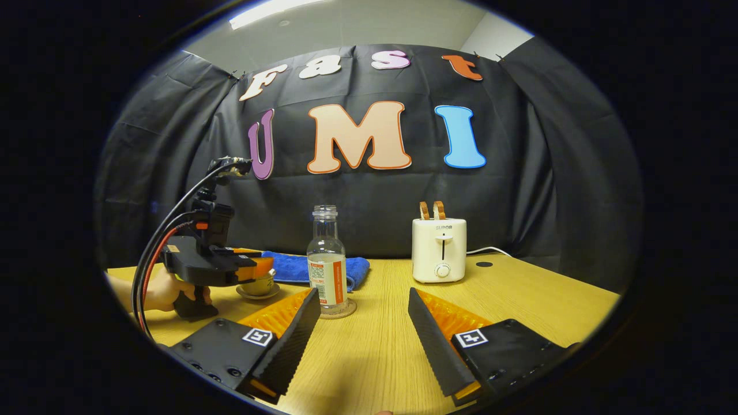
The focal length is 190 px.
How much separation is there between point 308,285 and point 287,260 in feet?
0.45

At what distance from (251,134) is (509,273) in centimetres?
117.6

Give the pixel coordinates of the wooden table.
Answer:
(519, 294)

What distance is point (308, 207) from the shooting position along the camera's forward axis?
674 mm

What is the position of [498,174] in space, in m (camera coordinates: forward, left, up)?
(0.568, -0.490, 0.160)

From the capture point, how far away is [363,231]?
66.5 centimetres

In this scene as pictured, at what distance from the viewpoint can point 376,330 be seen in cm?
23.1

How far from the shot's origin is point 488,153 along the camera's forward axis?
57.1 cm

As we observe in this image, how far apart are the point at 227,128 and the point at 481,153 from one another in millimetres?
1271

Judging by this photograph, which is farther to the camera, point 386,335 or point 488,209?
point 488,209

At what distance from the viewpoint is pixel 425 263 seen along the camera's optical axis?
1.329 feet

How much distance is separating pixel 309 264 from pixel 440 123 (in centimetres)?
68.6

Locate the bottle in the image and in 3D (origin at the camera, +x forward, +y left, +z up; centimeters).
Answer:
(326, 270), at (26.8, 6.8, -10.4)

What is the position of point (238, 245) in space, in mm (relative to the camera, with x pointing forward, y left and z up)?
(726, 650, -187)

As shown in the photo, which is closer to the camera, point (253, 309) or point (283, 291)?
point (253, 309)

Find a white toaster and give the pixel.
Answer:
[439, 251]

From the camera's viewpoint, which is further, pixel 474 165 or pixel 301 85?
pixel 301 85

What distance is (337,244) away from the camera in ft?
0.94

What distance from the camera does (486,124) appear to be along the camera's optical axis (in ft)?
1.86

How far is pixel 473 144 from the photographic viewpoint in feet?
1.90

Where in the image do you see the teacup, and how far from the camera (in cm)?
[257, 283], 28.0 cm
